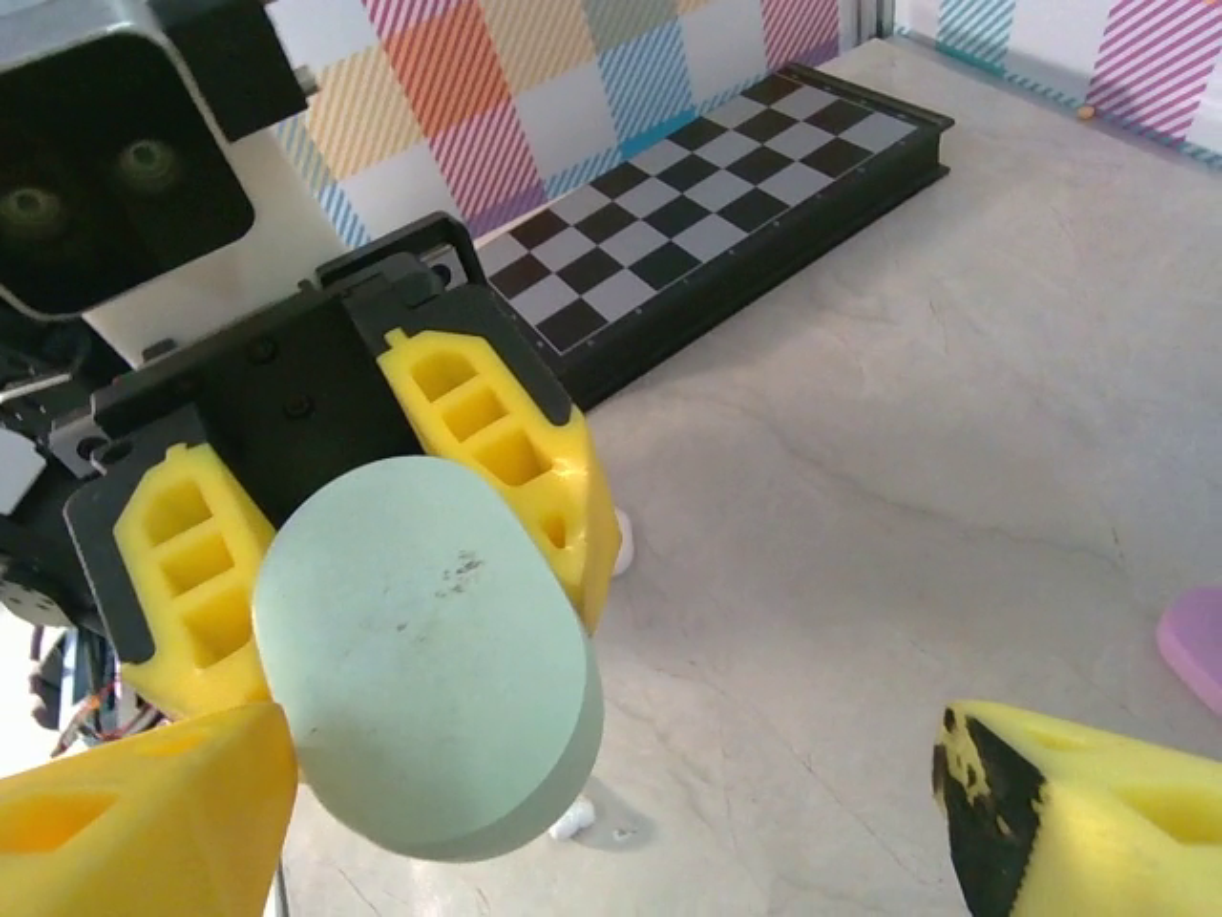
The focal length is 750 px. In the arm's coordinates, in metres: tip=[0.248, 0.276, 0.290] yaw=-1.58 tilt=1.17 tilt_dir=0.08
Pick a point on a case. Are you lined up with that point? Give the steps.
Case: at (421, 650)
Spot straight below the gripper: (614, 744)
Gap right in the picture ≈ -0.023 m
Gap up in the picture ≈ 0.011 m
Picture right, in the arm's axes = (cos(yaw), sin(yaw)) = (cos(-1.58), sin(-1.58)) = (-0.009, -1.000)
Picture up, in the arm's axes = (-sin(yaw), cos(yaw)) = (1.000, -0.009)
Move = gap right · picture right + gap up · picture up = -0.023 · (-0.009, -1.000) + 0.011 · (1.000, -0.009) = (0.011, 0.023) m
Target = tip + move = (0.248, 0.276) + (0.011, 0.023) = (0.259, 0.299) m
Length of the move = √(0.011² + 0.023²) = 0.025 m
Lined up (within 0.02 m)? 0.025 ≥ 0.02, so no
